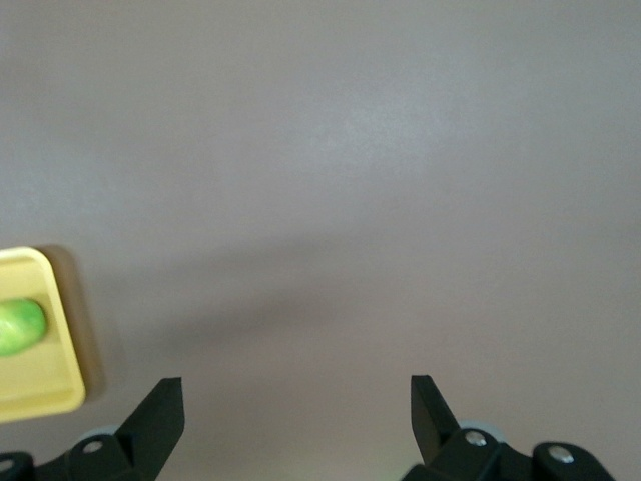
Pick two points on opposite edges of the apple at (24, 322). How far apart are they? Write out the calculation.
True size: about 7.4 cm
Opposite edges: (24, 299), (24, 350)
Size in pixels = 350 - 299 = 51 px
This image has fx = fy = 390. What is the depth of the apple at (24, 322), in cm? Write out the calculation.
Distance = focal length * true size / size in pixels = 390 * 7.4 / 51 = 56.6 cm
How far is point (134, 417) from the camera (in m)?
0.118
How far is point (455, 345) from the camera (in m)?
0.615
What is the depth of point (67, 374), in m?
0.616
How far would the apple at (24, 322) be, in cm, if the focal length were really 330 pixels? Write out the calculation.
Distance = focal length * true size / size in pixels = 330 * 7.4 / 51 = 47.9 cm
